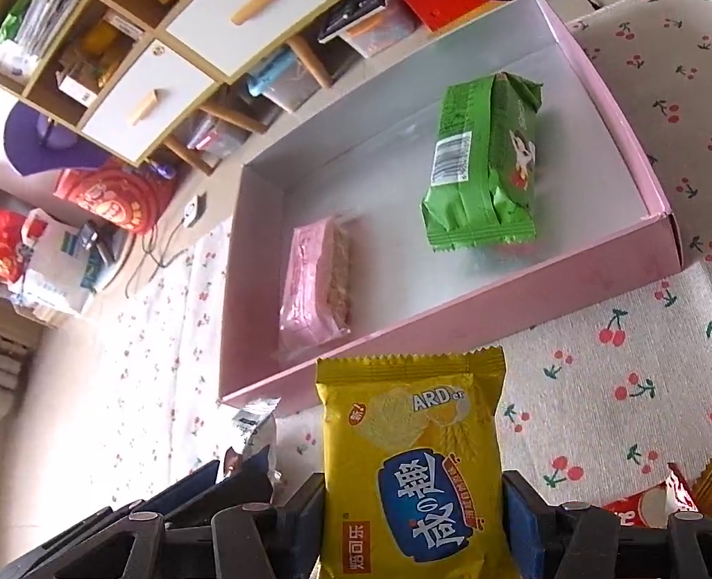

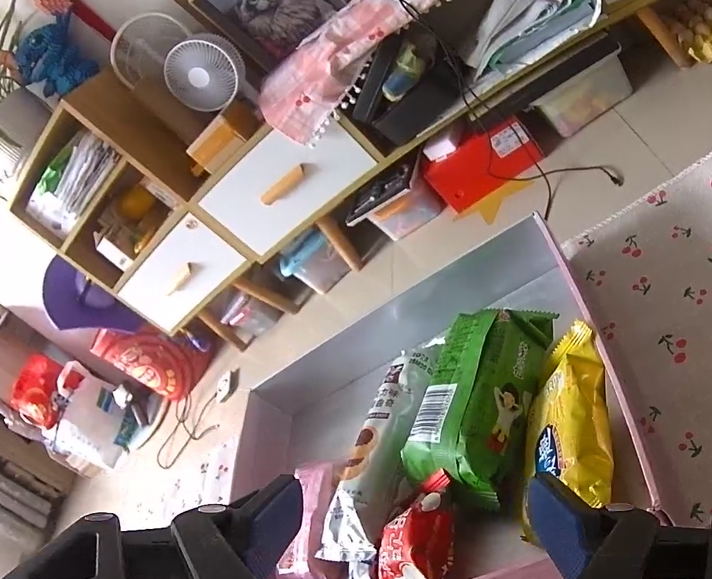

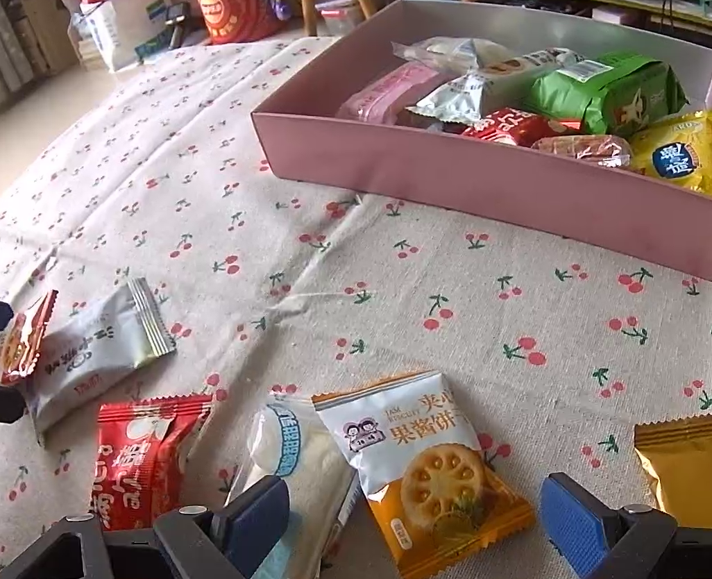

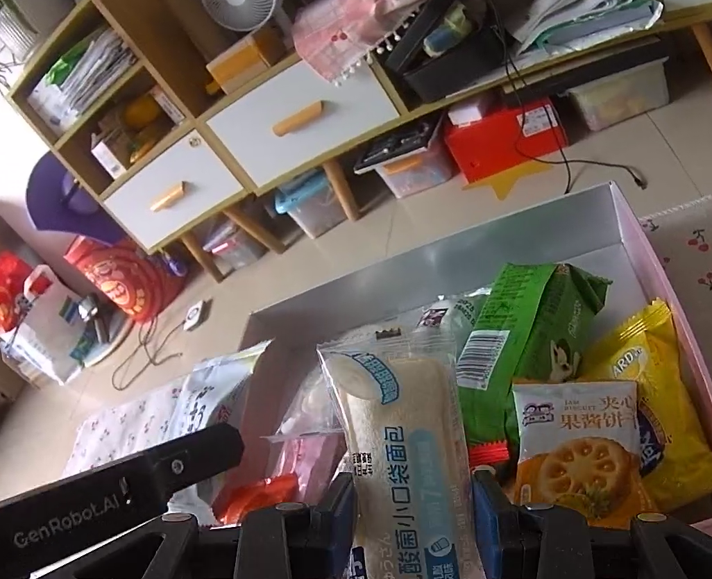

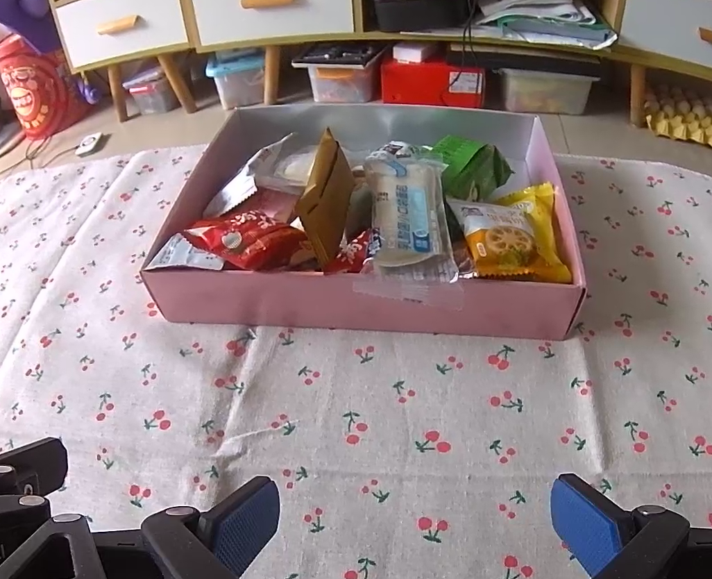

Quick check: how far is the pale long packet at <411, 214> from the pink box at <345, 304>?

~2.4 inches

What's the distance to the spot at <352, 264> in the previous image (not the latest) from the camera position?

~42.3 inches

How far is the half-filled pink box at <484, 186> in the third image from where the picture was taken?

~9.1 inches

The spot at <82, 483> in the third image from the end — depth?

~7.4 inches

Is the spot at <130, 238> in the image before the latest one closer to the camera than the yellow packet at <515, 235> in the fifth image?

Nope

